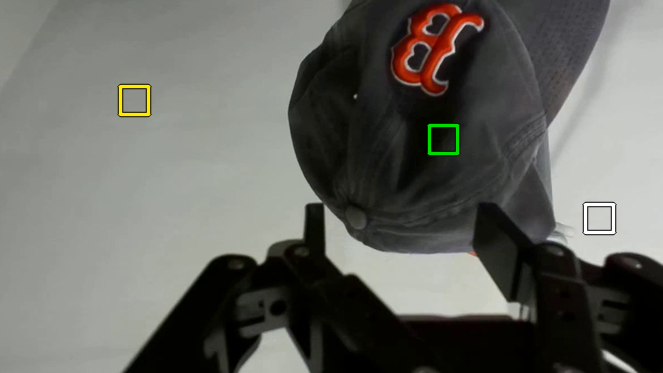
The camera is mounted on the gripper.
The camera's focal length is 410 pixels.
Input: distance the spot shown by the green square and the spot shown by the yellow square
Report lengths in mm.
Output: 916 millimetres
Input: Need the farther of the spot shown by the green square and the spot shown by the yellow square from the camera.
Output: The spot shown by the yellow square
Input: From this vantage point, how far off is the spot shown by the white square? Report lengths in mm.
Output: 588 millimetres
